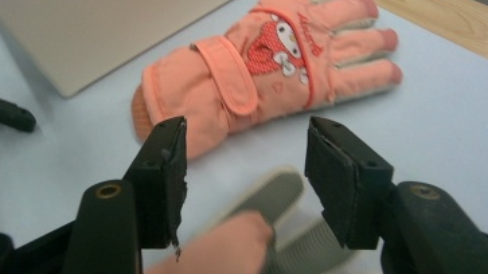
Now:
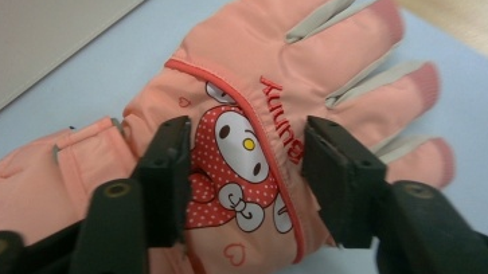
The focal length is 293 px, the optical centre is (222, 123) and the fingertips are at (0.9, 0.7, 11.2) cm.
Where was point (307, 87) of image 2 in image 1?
[320, 22]
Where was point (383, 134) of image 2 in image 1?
[360, 52]
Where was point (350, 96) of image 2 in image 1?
[342, 32]
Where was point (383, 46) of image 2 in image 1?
[362, 14]
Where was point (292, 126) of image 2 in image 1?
[313, 39]
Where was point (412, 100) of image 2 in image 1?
[377, 40]
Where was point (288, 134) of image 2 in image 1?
[311, 42]
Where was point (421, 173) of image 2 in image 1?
[380, 72]
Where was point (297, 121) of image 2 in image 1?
[316, 37]
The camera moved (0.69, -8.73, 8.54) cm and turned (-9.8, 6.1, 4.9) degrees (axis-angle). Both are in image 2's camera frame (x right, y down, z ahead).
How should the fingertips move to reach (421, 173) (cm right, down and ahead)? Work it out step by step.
Same point in image 1: (380, 72)
Lens distortion: small
Without the rotation = (380, 72) rotated by (9.8, -6.1, -4.9) degrees = (341, 10)
Shift in y = 10 - 173 = -163 px
Pixels from centre = 10 - 123 = -113 px
Depth = (focal length × move down - pixels from centre × move ahead) / shift = (293 × (-8.73) - (-113) × 8.54) / (-163) = (-2557.89 - (-965.02)) / (-163) = -1592.87 / (-163) = 9.8 cm
Right of the camera = (x - centre x) × depth / focal length = (421 - 222) × 9.8 / 293 = 6.7 cm
Down from the camera = (y - centre y) × depth / focal length = (173 - 123) × 9.8 / 293 = 1.7 cm
From the fingertips = (right, down, depth) - fingertips = (6.7, 1.7, 9.8) - (0.9, 0.7, 11.2) = (5.8, 1.0, -1.4) cm
Between the fingers? no
